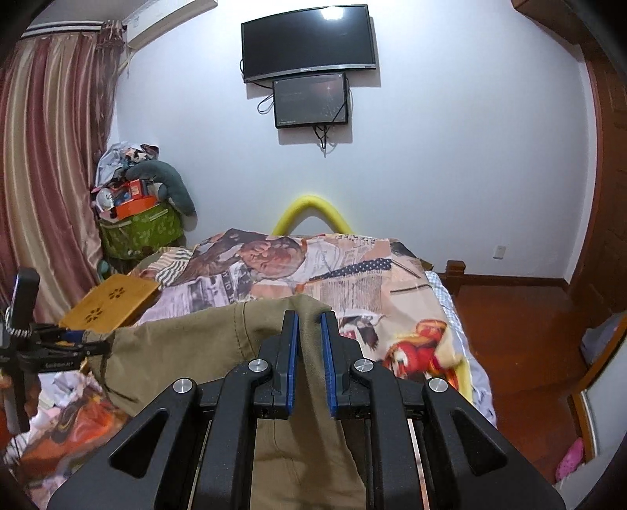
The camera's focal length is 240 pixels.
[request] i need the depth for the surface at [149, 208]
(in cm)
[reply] 133.6 cm from the camera.
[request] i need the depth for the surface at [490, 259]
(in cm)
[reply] 128.3 cm from the camera.
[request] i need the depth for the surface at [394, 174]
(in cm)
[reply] 121.6 cm from the camera.
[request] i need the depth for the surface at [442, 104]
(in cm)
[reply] 94.7 cm from the camera.
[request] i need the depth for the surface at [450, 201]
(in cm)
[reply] 119.5 cm from the camera.
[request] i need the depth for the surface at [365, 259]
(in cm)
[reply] 57.4 cm from the camera.
